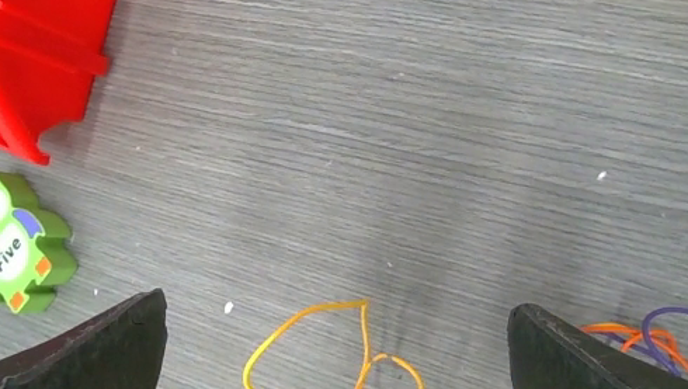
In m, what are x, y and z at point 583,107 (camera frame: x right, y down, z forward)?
(0.093, -0.034, 0.239)

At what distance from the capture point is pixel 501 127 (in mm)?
250

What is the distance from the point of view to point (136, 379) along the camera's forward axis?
0.128 m

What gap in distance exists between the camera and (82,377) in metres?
0.101

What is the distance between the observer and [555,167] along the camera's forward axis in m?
0.241

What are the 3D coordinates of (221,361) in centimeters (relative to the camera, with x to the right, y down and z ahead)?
(-5.9, 8.0, 28.5)

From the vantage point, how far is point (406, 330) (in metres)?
0.255

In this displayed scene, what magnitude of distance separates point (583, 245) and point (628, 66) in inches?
2.76

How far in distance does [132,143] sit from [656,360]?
10.23 inches

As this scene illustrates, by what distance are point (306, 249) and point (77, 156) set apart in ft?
0.472

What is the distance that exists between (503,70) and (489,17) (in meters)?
0.024

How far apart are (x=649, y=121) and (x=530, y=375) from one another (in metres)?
0.143

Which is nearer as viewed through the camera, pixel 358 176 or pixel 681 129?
pixel 681 129

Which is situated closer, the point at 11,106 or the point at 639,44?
the point at 639,44

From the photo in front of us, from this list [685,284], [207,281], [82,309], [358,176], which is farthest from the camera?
[82,309]

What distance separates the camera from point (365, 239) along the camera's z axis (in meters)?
0.265

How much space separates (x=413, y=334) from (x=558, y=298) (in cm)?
6.1

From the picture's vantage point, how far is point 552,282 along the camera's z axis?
9.30 inches

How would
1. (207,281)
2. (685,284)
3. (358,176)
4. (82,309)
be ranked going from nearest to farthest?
1. (685,284)
2. (358,176)
3. (207,281)
4. (82,309)

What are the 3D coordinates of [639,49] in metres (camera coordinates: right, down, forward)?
(0.113, -0.055, 0.234)

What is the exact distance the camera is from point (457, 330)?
24.7cm

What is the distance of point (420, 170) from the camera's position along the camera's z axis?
10.24 inches
